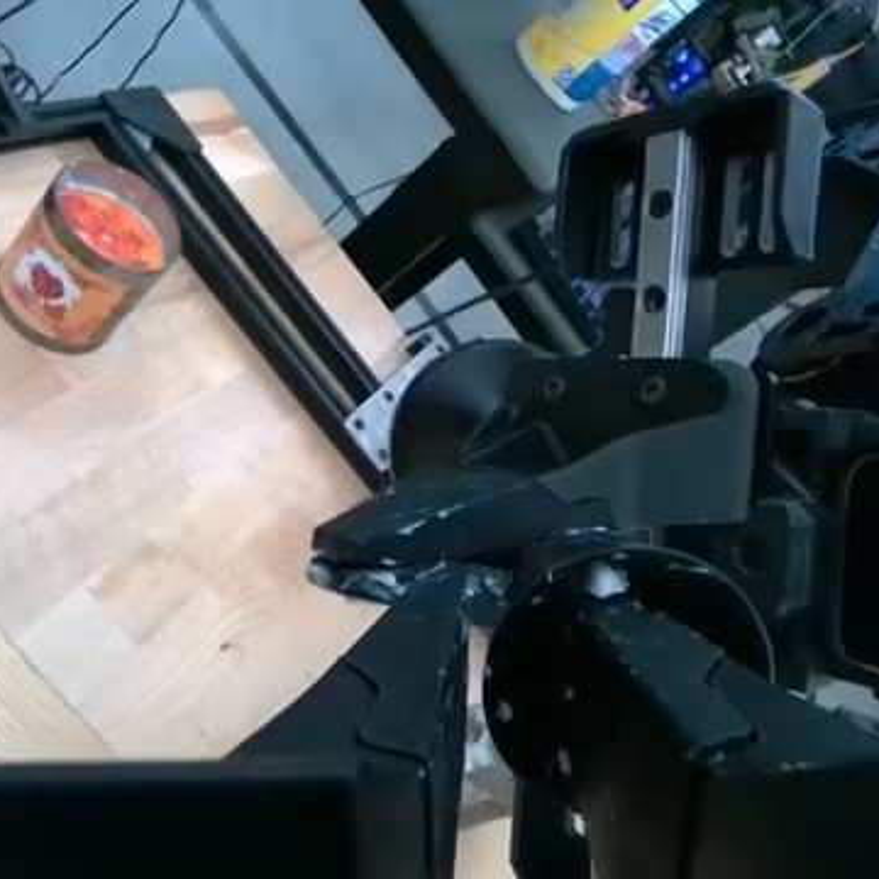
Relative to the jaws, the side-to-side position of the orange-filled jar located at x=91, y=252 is 18.7 cm left.
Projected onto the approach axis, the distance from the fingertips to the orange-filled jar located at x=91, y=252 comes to 33.4 cm.
